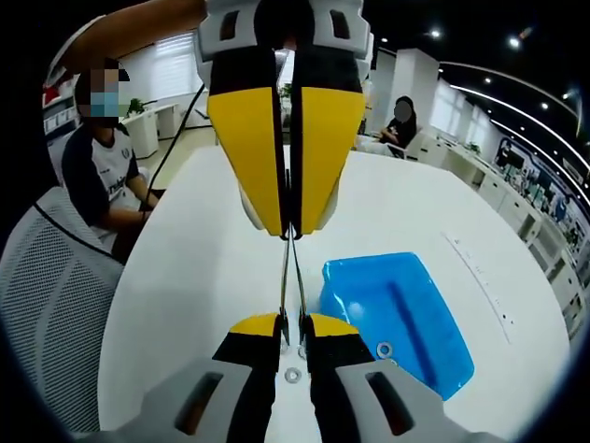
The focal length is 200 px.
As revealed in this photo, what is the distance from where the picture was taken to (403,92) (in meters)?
2.887

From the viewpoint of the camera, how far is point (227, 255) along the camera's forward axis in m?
0.241

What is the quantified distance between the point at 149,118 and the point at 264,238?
3.411m

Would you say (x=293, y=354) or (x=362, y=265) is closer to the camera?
(x=293, y=354)

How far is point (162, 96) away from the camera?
2888 millimetres

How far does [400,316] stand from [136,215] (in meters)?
0.735

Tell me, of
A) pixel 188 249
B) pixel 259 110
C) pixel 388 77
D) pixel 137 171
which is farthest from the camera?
pixel 388 77

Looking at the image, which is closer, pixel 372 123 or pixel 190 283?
pixel 190 283

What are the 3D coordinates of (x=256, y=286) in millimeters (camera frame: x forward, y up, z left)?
(211, -73, 44)

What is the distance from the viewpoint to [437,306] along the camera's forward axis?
0.152 meters

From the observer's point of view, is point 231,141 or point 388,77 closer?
point 231,141

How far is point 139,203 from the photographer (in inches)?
24.93

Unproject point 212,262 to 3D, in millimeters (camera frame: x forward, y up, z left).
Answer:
(229, -51, 104)

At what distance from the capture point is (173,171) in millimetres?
2022

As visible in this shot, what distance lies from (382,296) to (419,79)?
4579mm

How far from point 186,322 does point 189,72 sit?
182.04 inches

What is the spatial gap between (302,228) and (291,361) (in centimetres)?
15.3

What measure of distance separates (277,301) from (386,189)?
387 mm

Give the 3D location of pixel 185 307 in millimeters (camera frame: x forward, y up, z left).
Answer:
(174, -92, 118)

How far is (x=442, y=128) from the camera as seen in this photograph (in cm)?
344.4

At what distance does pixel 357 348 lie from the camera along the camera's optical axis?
6.7 centimetres

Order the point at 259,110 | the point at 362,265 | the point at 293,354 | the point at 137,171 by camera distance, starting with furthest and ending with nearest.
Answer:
the point at 137,171, the point at 362,265, the point at 293,354, the point at 259,110

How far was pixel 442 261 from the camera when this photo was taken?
0.885 ft
